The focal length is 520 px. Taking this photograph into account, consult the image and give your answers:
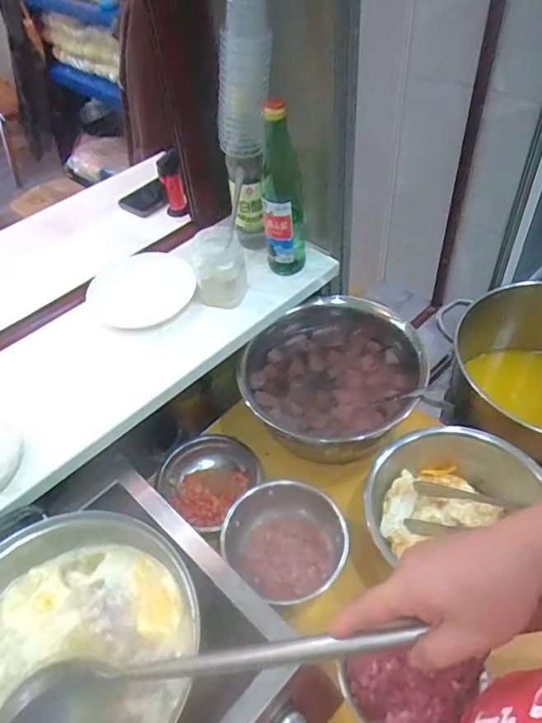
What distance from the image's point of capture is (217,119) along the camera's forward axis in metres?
0.76

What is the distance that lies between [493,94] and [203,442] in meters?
1.00

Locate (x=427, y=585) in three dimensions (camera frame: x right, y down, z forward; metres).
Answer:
(0.111, 0.159, 0.373)

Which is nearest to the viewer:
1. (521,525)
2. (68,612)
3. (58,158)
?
(521,525)

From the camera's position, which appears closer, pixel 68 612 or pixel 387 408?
pixel 68 612

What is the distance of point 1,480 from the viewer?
628 millimetres

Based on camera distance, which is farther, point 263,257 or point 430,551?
point 263,257

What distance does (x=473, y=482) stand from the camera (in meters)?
0.81

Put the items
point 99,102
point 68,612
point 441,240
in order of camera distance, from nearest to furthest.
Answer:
point 68,612 < point 441,240 < point 99,102

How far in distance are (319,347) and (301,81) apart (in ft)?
1.36

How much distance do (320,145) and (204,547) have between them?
58.8cm

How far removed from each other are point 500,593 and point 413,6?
50.84 inches

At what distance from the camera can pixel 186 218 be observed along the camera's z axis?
95.4 cm

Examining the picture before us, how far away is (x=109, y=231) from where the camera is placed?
103.2cm

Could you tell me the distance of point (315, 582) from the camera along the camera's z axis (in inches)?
29.39

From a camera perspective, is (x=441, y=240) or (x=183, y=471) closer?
(x=183, y=471)

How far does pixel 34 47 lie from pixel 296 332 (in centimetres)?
204.5

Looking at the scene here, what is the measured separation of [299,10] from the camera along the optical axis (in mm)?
655

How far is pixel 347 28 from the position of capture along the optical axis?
2.015ft

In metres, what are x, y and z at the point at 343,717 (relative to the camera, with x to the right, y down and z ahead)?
(0.086, 0.423, 0.621)

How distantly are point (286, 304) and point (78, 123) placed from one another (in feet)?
6.38

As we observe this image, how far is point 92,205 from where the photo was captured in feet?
3.32

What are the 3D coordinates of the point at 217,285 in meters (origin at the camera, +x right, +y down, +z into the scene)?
(-0.078, -0.112, 0.770)
